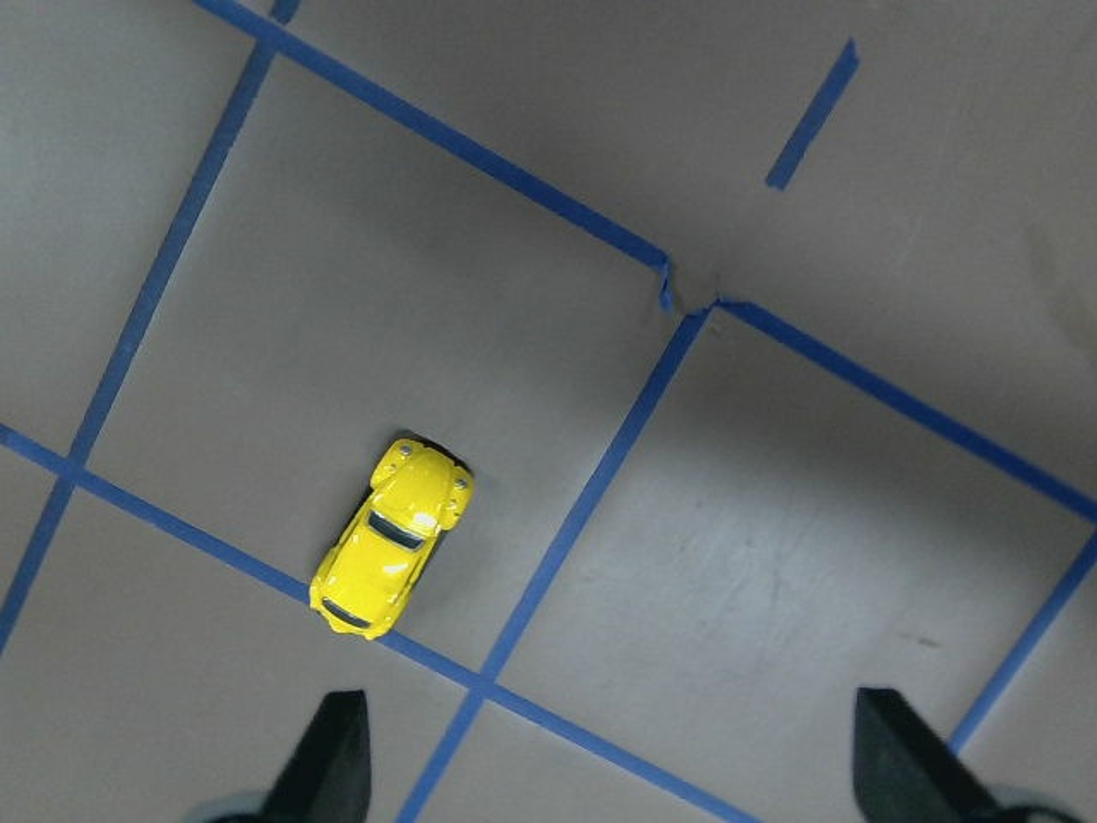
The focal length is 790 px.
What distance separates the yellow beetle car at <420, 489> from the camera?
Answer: 36.5 cm
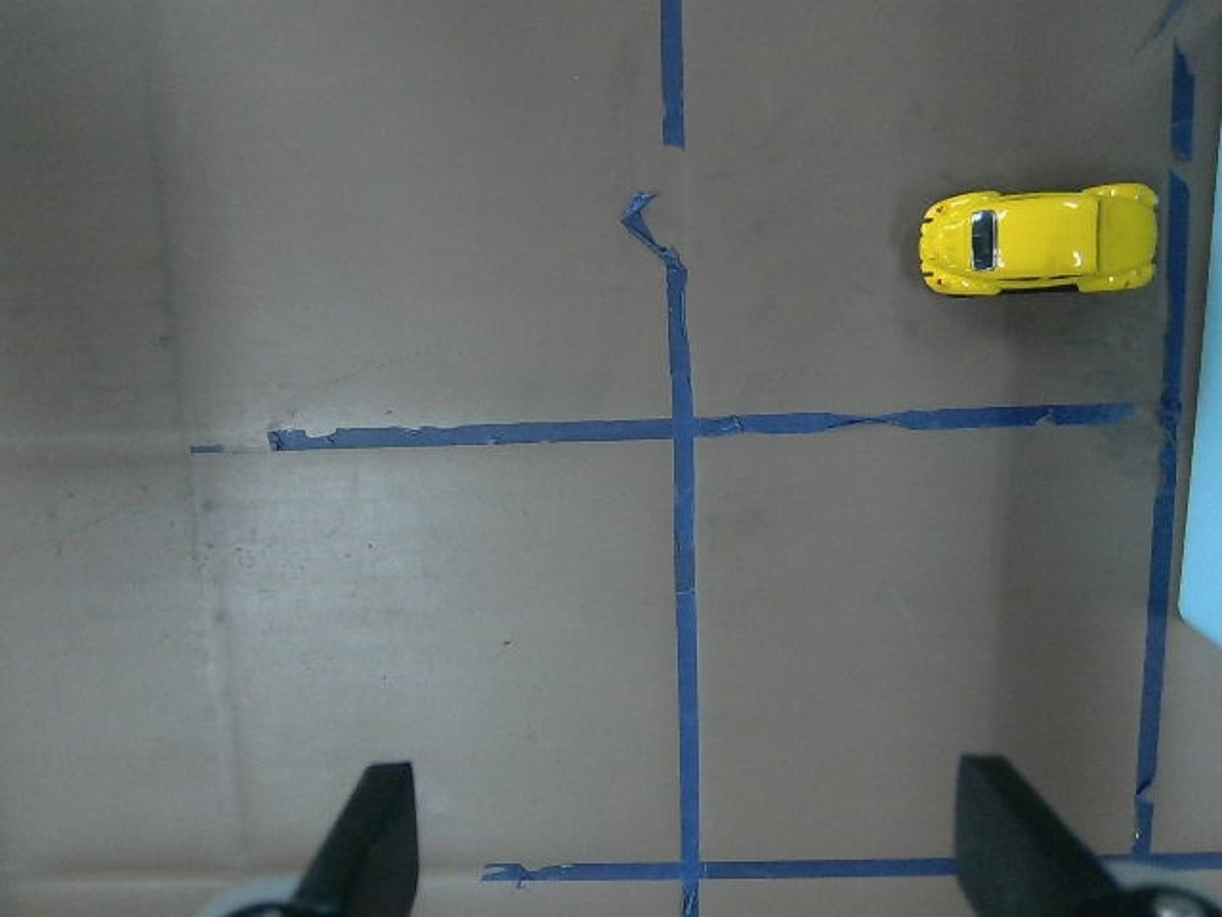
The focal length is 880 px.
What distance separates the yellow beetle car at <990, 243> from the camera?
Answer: 39.3 cm
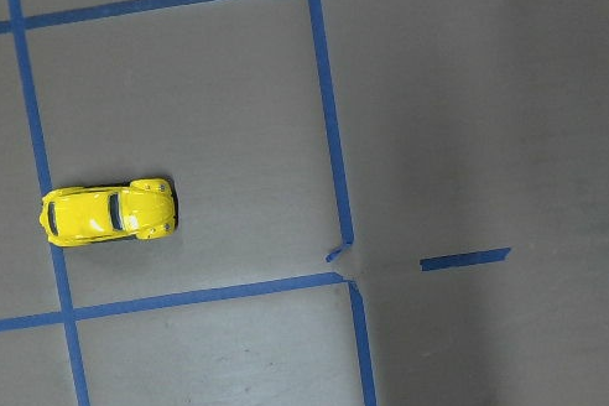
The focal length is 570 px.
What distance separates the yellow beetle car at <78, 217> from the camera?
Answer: 44.9 cm
